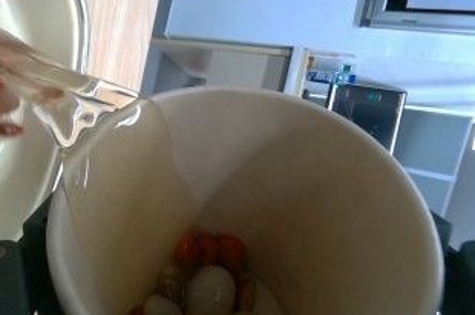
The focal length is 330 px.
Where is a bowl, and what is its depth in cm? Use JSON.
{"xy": [238, 161], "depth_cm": 10.8}
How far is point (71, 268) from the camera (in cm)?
6.3
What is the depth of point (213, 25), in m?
1.480
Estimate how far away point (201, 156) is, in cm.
10.5
